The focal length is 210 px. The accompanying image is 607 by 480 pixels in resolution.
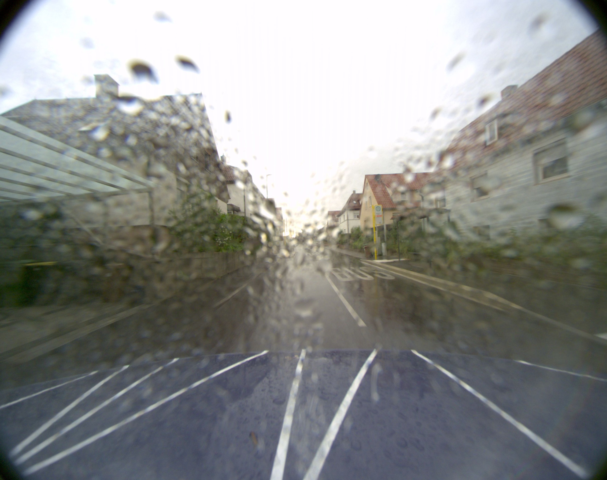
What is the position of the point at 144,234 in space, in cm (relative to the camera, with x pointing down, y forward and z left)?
(-30, 827, 620)

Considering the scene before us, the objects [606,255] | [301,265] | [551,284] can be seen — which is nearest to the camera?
[606,255]

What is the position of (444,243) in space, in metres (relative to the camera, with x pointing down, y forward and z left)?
(0.06, 11.24, -7.37)

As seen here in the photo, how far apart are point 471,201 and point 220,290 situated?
1242cm

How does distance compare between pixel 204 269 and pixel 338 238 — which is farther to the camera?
pixel 338 238

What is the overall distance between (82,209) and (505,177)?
17.0m

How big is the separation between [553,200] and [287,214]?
43.8 metres

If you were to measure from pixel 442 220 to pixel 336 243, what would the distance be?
29914 mm

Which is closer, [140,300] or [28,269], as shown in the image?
[140,300]

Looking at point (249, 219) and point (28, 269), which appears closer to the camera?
point (28, 269)

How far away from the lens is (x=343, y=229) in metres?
46.1

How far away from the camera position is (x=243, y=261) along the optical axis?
40.9ft

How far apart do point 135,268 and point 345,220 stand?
4006cm

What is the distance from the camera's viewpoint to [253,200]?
1008 inches

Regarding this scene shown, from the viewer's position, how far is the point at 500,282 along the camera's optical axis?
20.9 feet

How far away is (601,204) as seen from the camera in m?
6.08

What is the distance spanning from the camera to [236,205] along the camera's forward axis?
76.8ft

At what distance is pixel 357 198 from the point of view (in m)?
44.7

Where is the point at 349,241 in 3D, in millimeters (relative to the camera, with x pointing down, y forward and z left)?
(-205, 34494, -7215)

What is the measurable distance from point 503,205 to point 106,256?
46.5 feet

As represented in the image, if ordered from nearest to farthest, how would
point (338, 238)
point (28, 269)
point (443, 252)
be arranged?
point (28, 269) → point (443, 252) → point (338, 238)

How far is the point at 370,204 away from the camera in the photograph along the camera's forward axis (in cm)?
2683

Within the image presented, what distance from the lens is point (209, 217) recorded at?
9.72 meters
